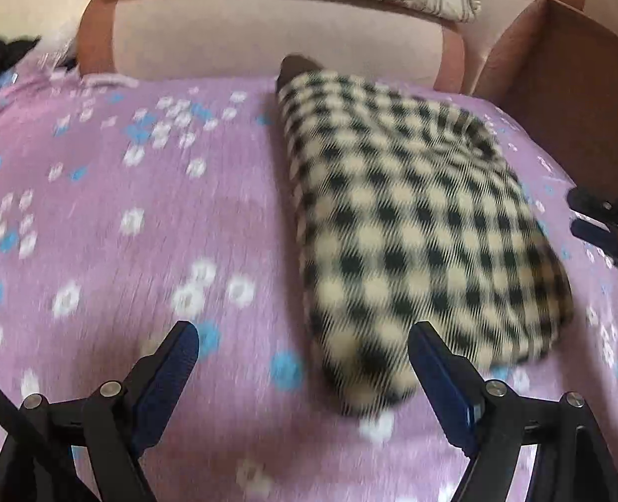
| viewer distance to the folded black-and-cream checked garment at (x=406, y=234) | 18.1cm |
| closer: the spot at (x=226, y=377) or the spot at (x=445, y=154) | the spot at (x=226, y=377) |
| the purple floral sheet at (x=82, y=234) distance from viewpoint | 19.6cm |
| the spot at (x=501, y=363) depth value | 16.4cm |
